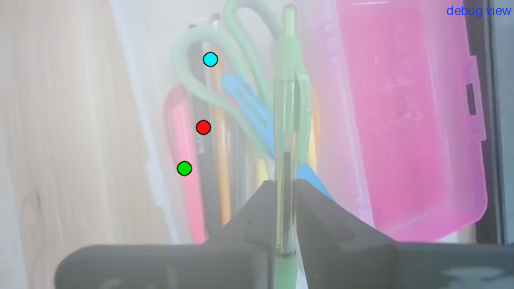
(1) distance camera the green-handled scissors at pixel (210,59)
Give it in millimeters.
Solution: That's 161 mm.
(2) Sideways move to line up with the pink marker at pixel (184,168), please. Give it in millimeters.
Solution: Should be 54 mm to the left.
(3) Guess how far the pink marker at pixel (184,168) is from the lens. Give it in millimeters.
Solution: The depth is 156 mm.
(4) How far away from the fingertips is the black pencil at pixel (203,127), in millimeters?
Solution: Estimated at 74 mm.
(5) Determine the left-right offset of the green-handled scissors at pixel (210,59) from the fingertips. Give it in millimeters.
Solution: It comes to 40 mm to the left.
